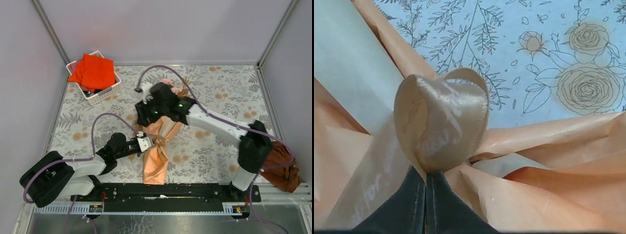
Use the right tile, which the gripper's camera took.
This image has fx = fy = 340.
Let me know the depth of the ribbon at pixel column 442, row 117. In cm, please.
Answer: 11.8 centimetres
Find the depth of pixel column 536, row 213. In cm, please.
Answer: 15.3 centimetres
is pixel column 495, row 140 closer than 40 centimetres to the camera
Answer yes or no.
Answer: yes
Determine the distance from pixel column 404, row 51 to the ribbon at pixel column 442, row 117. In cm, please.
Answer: 8.9 centimetres
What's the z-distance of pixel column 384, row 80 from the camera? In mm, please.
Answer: 179 millimetres
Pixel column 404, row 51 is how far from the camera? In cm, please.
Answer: 19.3 centimetres
